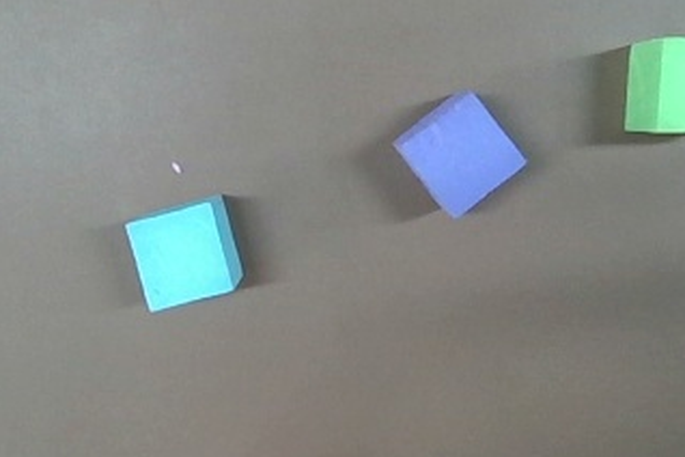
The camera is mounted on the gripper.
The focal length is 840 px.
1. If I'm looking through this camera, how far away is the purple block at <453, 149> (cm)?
54.3
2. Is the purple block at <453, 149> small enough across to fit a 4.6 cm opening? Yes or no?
No
